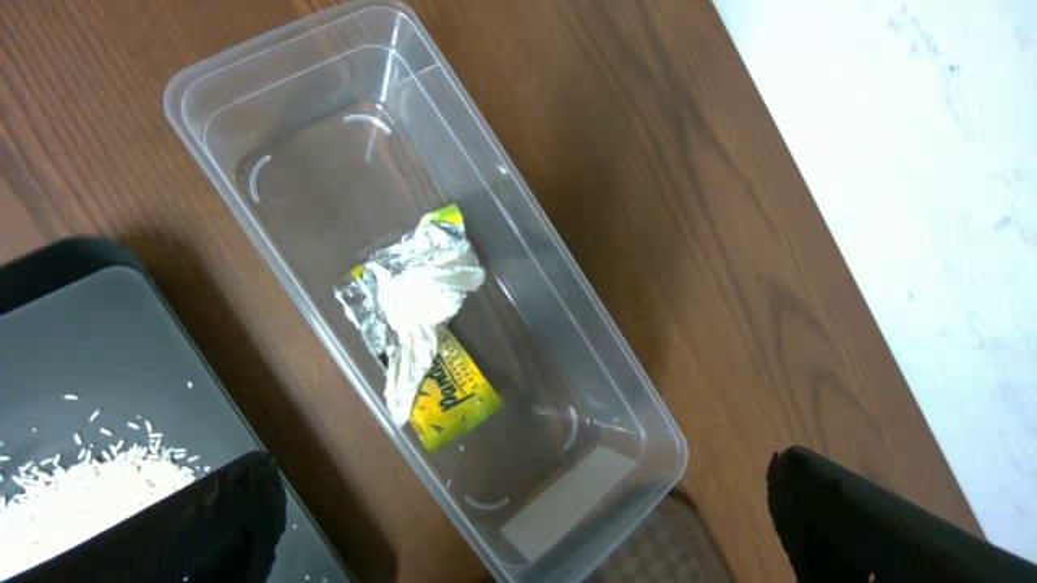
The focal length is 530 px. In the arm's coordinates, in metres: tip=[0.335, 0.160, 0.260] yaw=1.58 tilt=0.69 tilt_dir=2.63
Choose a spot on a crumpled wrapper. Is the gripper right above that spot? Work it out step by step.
Crumpled wrapper: pixel (418, 324)
Going straight down, the gripper lands at: (368, 396)
Gap right in the picture ≈ 0.027 m
Gap up in the picture ≈ 0.042 m
Picture right, in the arm's axes = (cos(yaw), sin(yaw)) = (cos(1.58), sin(1.58)) = (-0.009, 1.000)
Picture up, in the arm's axes = (-sin(yaw), cos(yaw)) = (-1.000, -0.009)
Move = gap right * picture right + gap up * picture up = 0.027 * (-0.009, 1.000) + 0.042 * (-1.000, -0.009) = (-0.042, 0.027) m
Target = tip + move = (0.335, 0.160) + (-0.042, 0.027) = (0.293, 0.187) m
Length of the move = sqrt((-0.042)^2 + 0.027^2) = 0.050 m
Lined up (within 0.02 m)? 0.050 >= 0.02, so no
